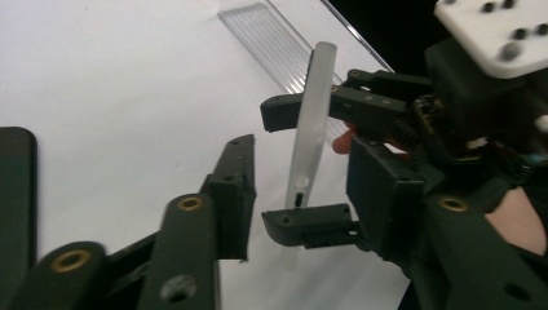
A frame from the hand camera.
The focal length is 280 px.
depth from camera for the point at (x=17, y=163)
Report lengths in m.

~0.198 metres

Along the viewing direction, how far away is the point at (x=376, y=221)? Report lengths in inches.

~3.2 inches

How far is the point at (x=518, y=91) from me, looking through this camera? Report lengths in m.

~0.109 metres

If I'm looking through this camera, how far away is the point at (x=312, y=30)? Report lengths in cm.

~44.1 centimetres

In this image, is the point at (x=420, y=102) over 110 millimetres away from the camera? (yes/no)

Yes

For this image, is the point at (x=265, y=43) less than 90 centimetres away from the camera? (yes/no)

Yes

